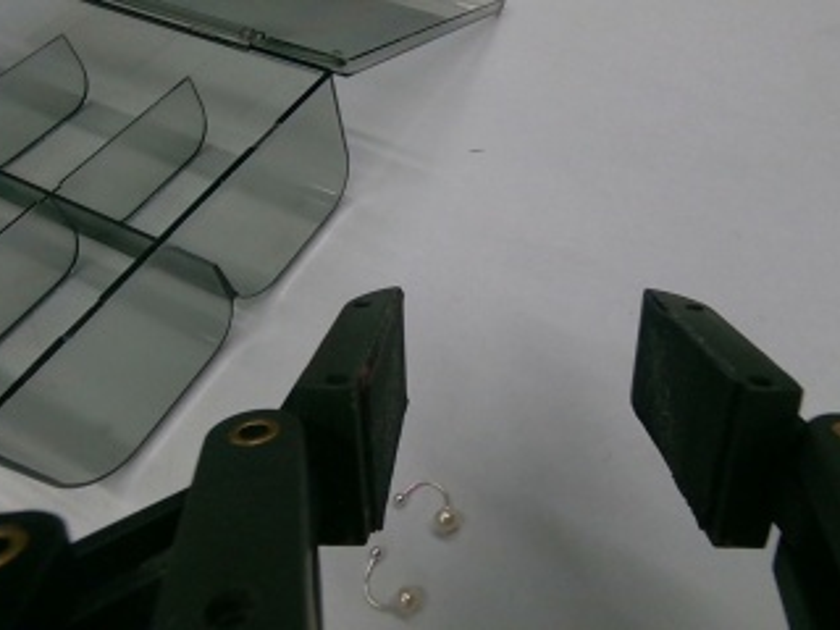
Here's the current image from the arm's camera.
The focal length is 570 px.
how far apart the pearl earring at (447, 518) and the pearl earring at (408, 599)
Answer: 20 millimeters
